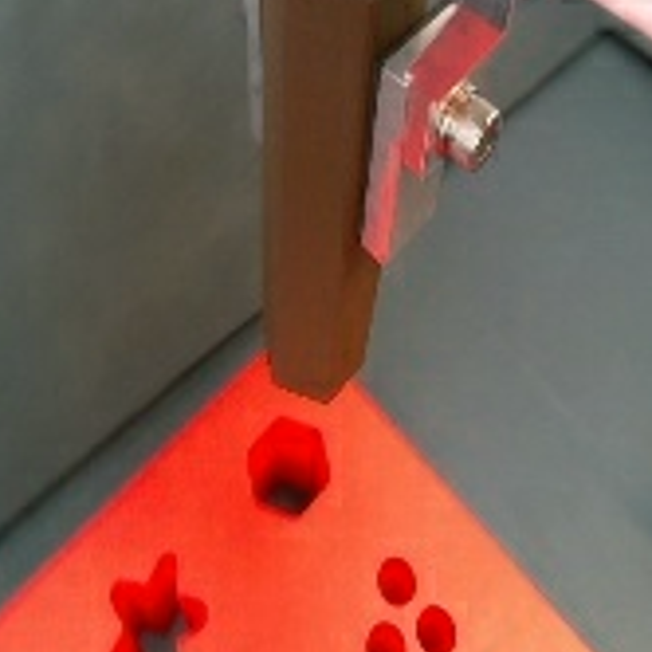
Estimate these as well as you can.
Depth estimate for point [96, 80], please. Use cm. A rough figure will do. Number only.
30
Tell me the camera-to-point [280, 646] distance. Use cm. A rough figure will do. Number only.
23
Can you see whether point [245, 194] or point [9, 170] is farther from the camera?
point [245, 194]
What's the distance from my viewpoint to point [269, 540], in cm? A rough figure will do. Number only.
25
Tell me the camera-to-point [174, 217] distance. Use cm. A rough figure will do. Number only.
33
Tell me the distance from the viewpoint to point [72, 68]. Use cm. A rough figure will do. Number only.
29
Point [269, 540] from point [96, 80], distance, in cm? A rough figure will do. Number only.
19
